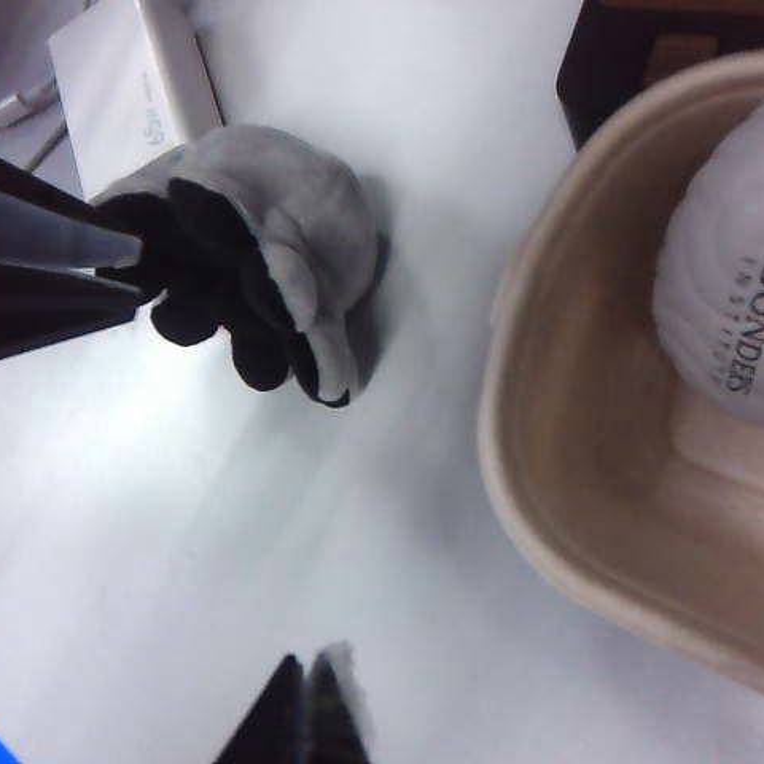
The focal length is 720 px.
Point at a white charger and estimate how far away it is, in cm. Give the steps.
Location: (131, 72)
Edge pixels: (64, 110), (205, 70)
Span in pixels = √((205 − 64)² + (110 − 70)²) = 147 px
Real span ≈ 4.9 cm
Depth = focal length × real span / span in pixels = 720 × 4.9 / 147 = 24.0 cm
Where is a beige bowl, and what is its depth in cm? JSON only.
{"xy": [715, 532], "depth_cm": 17.4}
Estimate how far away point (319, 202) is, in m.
0.182
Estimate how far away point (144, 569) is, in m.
0.246
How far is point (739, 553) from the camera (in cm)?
16.9
